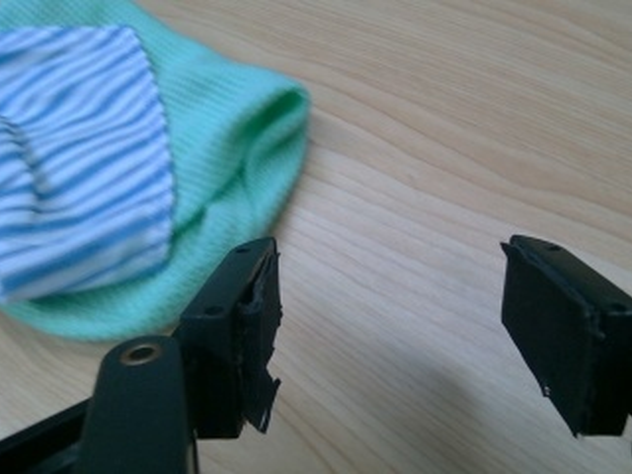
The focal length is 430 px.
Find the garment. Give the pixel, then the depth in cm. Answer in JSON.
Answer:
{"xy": [85, 168], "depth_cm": 15.6}

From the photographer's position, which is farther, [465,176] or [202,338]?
[465,176]

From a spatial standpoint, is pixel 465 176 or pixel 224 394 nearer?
pixel 224 394

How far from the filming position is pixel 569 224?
0.477 feet

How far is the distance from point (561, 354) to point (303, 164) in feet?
0.399

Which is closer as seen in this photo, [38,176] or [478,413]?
[478,413]

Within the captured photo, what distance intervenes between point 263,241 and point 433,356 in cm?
6.6

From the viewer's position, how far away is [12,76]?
18.6 cm

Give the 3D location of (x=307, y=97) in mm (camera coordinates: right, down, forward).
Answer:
(-3, -52, 160)

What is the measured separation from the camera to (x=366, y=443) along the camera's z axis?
0.117m

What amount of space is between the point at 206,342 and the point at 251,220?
0.088m

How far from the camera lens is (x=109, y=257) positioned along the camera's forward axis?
14.4cm

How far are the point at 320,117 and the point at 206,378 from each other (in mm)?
138

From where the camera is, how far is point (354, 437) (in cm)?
11.8

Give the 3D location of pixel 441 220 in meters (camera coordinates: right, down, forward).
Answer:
(0.045, -0.006, 0.152)

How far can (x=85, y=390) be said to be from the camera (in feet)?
0.439

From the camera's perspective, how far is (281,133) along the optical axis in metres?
0.162

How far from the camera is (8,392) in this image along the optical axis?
136mm
